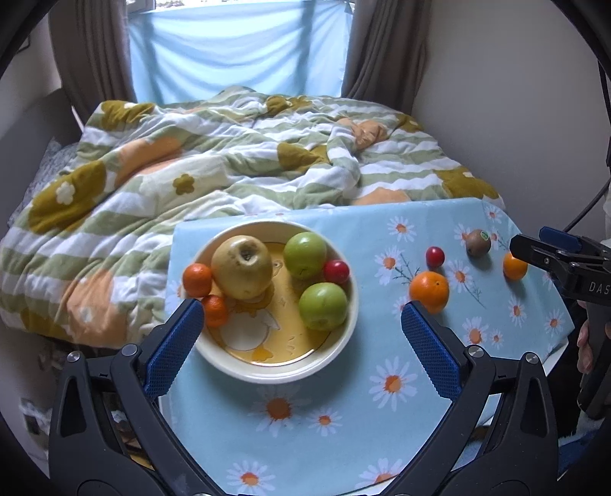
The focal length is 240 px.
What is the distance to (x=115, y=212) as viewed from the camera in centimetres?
50.9

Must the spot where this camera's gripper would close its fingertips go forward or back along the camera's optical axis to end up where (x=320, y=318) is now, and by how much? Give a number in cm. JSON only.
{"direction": "forward", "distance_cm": 9.4}

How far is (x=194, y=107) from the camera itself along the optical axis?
3.126 ft

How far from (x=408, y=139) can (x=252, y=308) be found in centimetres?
97.6

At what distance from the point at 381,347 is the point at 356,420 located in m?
0.095

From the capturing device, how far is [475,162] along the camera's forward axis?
2.857ft

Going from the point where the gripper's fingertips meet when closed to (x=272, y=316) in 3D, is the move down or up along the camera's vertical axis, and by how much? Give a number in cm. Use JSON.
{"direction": "down", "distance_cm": 6.1}

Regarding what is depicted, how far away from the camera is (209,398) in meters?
0.196

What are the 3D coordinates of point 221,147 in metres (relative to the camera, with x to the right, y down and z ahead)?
(-0.287, -0.299, 0.744)

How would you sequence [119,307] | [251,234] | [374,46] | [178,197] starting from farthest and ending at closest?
[374,46]
[178,197]
[119,307]
[251,234]

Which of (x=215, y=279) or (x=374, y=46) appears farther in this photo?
(x=374, y=46)

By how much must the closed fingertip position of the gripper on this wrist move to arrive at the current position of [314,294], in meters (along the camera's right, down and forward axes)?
(0.010, 0.027, 0.102)

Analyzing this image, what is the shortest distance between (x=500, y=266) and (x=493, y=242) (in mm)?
59

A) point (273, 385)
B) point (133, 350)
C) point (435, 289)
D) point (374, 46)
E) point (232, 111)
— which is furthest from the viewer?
point (374, 46)

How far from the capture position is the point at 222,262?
0.761 feet

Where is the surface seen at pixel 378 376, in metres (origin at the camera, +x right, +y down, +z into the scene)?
(0.086, 0.167, 0.228)

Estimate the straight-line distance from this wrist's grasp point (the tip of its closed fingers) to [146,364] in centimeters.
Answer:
9.1

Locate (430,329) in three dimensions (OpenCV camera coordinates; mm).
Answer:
(52, 40, 81)

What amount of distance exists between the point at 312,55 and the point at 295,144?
821 mm

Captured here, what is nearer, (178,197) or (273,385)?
(273,385)

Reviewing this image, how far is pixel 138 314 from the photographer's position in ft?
1.341

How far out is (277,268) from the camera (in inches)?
11.76

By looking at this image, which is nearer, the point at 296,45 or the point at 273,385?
the point at 273,385

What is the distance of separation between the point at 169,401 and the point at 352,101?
1407 mm

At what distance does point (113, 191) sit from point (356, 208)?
719 mm

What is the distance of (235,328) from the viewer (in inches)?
9.69

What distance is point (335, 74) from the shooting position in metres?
1.277
